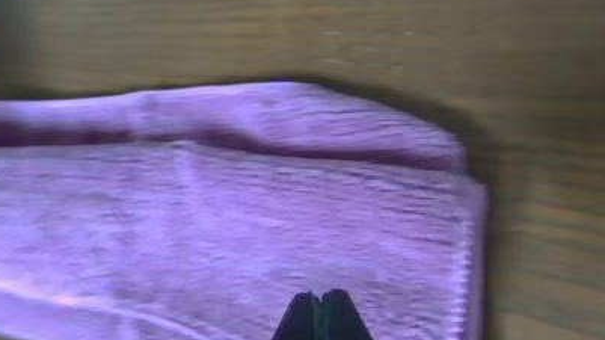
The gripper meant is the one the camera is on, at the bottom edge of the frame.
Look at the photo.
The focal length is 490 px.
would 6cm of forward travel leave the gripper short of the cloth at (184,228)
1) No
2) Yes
2
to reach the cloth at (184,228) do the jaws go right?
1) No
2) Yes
1
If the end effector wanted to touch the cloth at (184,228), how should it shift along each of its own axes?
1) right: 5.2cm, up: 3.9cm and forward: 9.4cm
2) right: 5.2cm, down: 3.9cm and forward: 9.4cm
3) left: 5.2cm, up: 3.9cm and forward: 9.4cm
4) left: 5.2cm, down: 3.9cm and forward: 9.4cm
4
